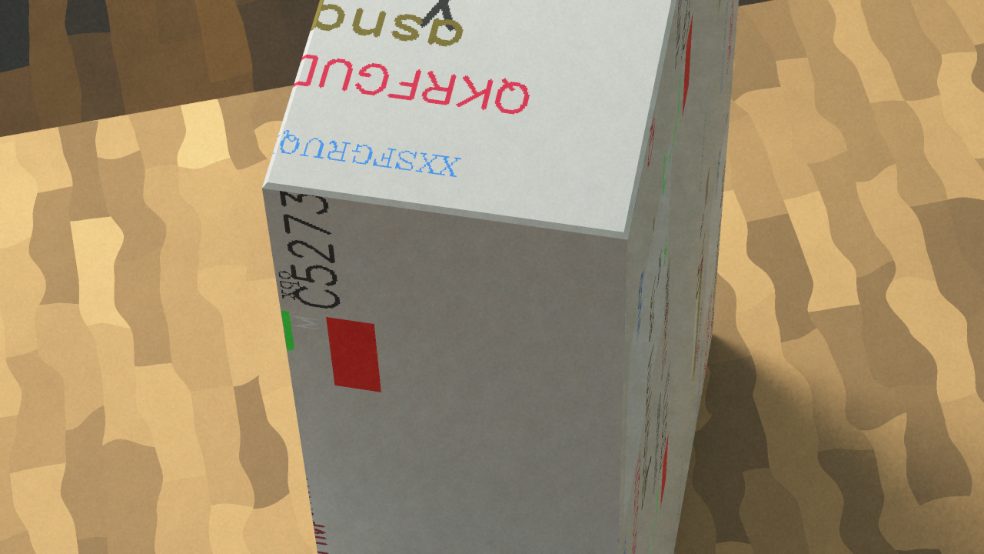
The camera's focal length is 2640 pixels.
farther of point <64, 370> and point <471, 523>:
Point <64, 370>.
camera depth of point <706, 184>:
629 mm.
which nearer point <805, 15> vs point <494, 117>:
Point <494, 117>.
